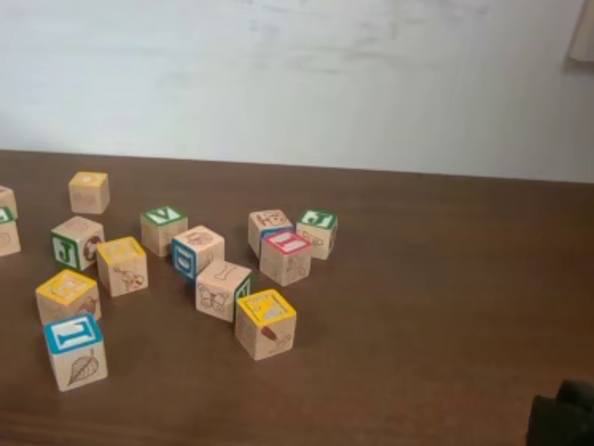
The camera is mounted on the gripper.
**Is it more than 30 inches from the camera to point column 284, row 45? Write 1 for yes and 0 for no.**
0

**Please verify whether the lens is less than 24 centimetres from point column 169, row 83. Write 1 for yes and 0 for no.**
0

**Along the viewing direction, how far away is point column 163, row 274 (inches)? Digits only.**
16.1

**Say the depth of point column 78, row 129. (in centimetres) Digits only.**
58.7

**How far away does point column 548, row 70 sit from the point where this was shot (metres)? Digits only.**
0.594

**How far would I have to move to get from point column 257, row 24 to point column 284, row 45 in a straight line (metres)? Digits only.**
0.036

